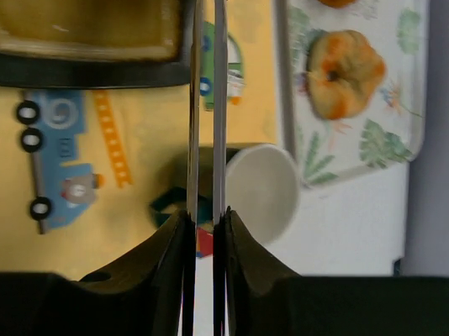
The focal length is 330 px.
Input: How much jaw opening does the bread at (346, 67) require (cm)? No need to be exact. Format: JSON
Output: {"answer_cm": 10}
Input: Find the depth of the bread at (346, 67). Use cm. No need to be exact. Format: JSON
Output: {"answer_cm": 40}
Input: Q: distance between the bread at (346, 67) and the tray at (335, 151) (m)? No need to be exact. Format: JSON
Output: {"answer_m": 0.11}
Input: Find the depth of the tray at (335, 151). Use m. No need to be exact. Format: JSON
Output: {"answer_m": 0.46}
